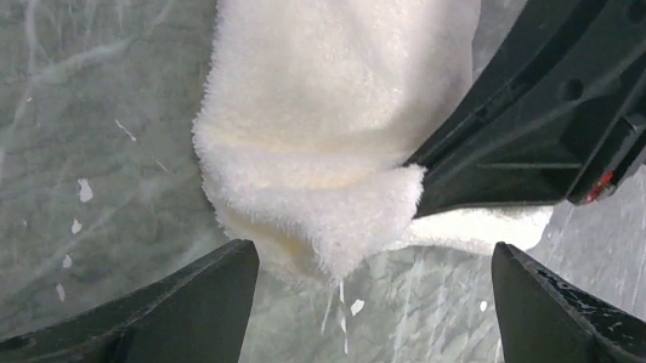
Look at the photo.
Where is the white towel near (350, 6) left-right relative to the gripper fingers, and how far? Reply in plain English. 1.2 centimeters left, approximately.
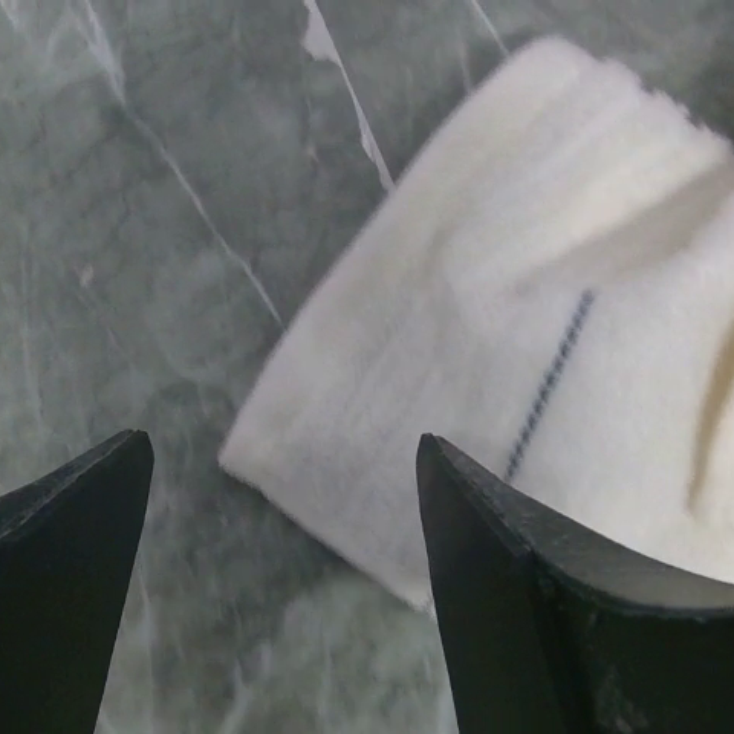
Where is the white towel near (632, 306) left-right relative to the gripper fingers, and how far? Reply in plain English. 8.4 centimeters right, approximately.
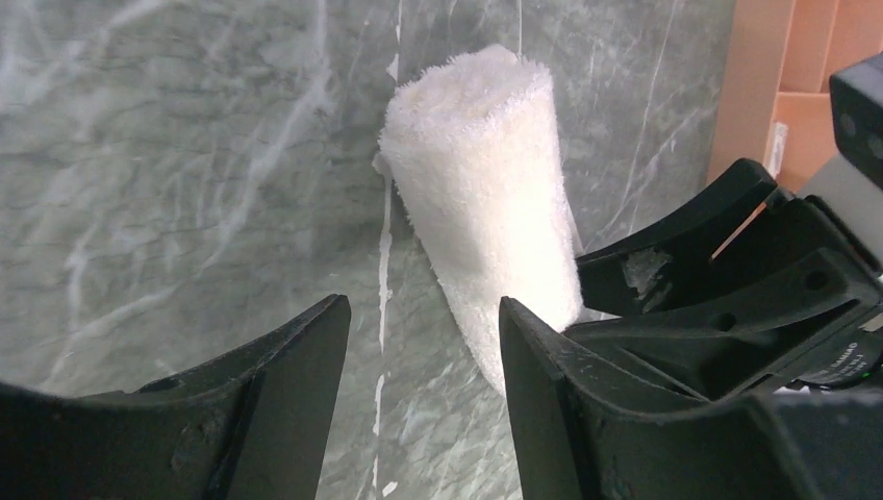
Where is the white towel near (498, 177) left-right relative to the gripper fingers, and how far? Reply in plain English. 2.6 centimeters right, approximately.
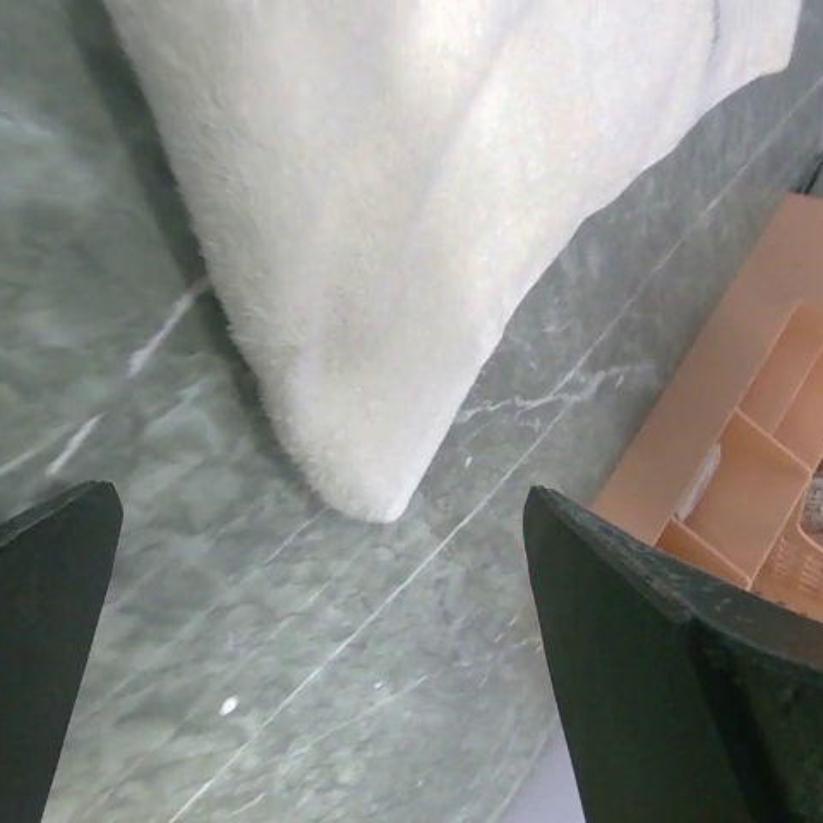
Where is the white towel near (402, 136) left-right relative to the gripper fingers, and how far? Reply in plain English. 1.8 centimeters right, approximately.
